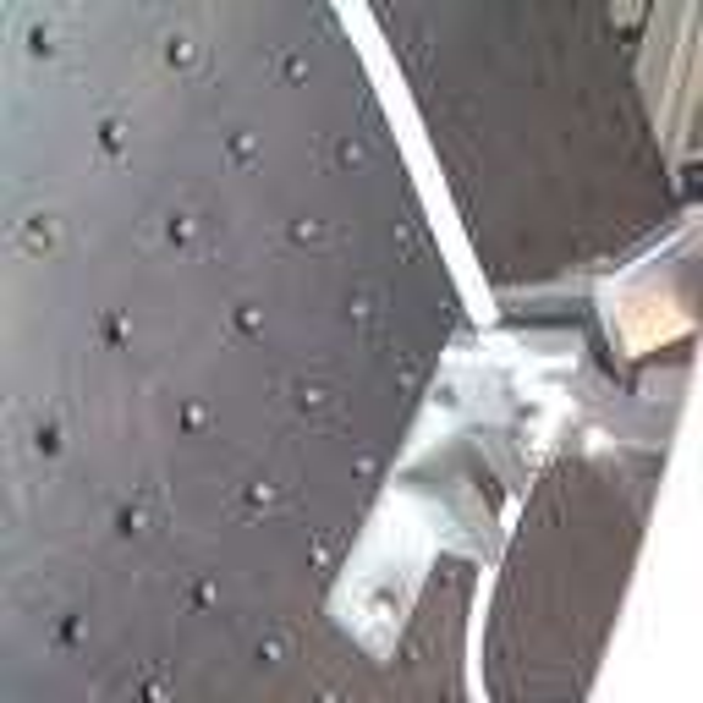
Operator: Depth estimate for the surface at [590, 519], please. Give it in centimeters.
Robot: approximately 23.8cm
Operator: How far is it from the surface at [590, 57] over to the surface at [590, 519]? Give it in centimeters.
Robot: approximately 16.0cm
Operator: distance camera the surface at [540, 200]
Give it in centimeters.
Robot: approximately 21.4cm
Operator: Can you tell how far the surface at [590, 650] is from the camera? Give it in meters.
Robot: approximately 0.245m
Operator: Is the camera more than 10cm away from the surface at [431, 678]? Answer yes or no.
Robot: yes
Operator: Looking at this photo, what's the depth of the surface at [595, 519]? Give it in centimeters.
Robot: approximately 24.1cm
